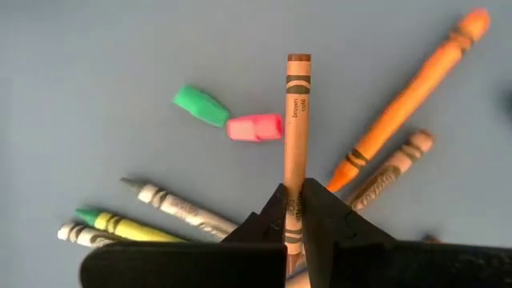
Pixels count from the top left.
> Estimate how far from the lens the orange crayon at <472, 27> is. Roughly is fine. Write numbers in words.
ten centimetres
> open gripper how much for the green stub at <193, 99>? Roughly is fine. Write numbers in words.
one centimetre
